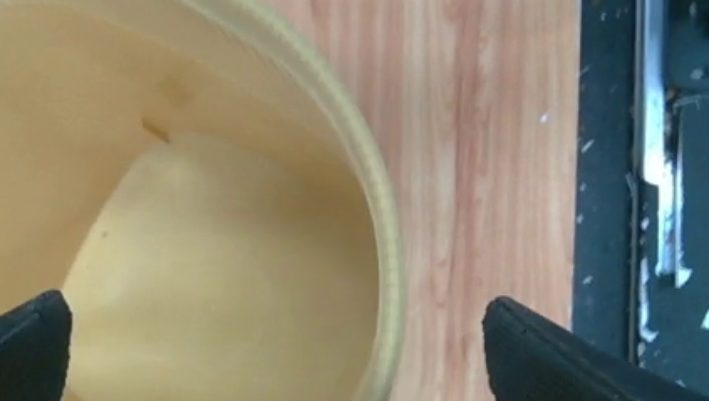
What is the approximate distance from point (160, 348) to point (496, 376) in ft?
1.139

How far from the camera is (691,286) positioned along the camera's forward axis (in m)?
0.423

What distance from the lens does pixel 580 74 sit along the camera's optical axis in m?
0.459

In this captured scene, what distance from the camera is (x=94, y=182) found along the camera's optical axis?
438 millimetres

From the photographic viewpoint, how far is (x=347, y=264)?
0.442 m

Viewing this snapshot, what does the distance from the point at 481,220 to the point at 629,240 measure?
0.275 ft

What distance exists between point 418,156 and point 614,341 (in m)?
0.155

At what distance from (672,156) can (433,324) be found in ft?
0.549

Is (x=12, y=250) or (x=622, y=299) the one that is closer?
(x=12, y=250)

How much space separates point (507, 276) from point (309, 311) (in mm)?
119

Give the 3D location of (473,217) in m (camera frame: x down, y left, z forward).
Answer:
(0.010, -0.070, 0.443)

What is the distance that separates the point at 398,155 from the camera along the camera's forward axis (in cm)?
45.4

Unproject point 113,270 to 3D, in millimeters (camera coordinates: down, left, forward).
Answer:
(46, 159, 460)

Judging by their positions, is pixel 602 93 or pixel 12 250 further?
pixel 602 93

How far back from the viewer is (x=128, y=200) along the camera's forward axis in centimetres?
46.1

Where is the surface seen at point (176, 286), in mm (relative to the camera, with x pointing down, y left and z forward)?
(55, 115, 454)

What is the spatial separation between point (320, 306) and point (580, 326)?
0.496ft

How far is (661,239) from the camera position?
43.0cm

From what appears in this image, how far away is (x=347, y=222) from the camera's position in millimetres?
444

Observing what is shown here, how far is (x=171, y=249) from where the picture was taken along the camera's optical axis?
1.502ft

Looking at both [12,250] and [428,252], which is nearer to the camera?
[12,250]
